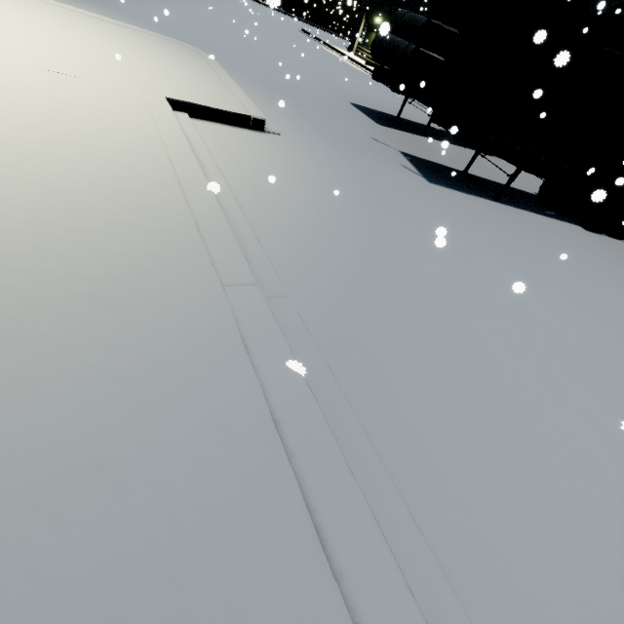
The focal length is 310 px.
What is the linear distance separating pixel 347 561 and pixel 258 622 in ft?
1.64

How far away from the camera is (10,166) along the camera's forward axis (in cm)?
298

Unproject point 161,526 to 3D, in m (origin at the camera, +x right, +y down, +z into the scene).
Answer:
(-0.74, 1.05, 1.54)

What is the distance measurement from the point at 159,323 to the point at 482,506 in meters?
2.87

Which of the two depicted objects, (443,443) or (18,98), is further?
(18,98)

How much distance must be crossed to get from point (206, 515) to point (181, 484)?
206 mm

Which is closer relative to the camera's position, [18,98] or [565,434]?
[565,434]

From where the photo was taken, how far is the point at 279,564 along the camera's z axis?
5.19 ft

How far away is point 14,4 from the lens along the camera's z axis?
6.53 m

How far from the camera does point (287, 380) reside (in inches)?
90.9

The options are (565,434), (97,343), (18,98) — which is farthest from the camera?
(18,98)

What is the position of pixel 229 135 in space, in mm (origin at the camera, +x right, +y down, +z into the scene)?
(-1614, -3467, 6113)

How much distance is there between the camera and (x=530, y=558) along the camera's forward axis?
2.29 metres

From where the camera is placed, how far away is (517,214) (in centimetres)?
913

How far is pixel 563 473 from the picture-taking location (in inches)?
116

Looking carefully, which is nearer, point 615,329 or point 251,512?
point 251,512

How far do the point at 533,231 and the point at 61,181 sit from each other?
1001 centimetres

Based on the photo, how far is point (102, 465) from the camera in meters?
1.63

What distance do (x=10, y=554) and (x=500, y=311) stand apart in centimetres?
545

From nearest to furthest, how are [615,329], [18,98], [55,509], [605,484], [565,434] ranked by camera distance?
[55,509] → [605,484] → [565,434] → [18,98] → [615,329]

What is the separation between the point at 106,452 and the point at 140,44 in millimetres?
9832

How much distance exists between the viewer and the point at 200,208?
11.4ft

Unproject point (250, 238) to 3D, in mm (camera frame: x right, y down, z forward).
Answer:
(-751, -893, 3783)
